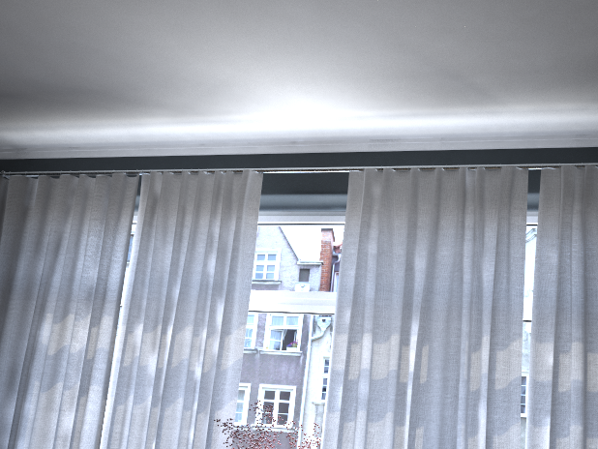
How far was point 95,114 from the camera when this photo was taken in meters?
4.41

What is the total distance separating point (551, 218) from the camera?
12.4 ft

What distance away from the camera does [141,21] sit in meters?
3.48

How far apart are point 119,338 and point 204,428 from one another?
2.16 feet

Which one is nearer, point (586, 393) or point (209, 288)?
point (586, 393)

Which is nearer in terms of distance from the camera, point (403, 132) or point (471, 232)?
point (471, 232)

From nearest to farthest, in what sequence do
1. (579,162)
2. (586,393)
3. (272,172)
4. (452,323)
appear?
(586,393), (452,323), (579,162), (272,172)

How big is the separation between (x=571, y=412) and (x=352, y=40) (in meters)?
1.76

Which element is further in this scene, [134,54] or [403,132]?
[403,132]

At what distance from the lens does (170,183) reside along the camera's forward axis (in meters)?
4.42

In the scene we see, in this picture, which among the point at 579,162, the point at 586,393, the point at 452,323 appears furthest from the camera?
the point at 579,162

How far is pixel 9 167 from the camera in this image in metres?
5.00

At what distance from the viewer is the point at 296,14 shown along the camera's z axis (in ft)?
10.8

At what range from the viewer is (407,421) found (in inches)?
145

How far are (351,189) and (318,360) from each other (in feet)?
2.91

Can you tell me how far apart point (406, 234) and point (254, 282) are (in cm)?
97

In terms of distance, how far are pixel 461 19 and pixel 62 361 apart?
256 centimetres

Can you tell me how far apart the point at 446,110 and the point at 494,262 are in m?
0.73

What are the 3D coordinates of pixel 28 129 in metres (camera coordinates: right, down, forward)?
(-1.44, -0.51, 4.69)

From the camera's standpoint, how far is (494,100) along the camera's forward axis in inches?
149

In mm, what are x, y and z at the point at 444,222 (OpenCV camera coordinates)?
(667, -10, 3915)

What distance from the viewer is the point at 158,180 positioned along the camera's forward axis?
4433mm

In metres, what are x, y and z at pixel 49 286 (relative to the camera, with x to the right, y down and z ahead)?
(-1.29, 0.33, 4.49)
